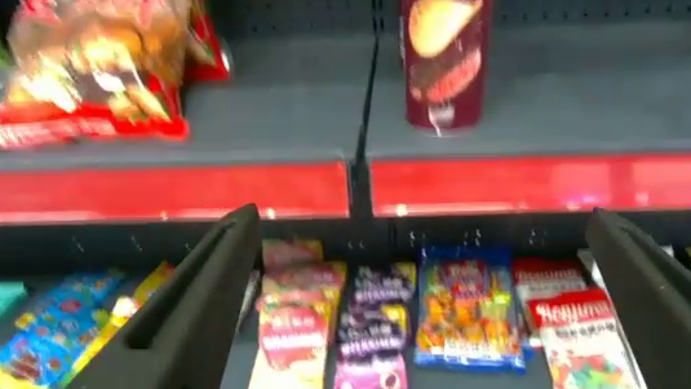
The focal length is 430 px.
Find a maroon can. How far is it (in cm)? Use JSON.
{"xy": [444, 25], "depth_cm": 28.9}
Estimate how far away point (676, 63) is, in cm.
42.8
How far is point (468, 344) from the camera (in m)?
0.631
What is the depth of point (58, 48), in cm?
37.5
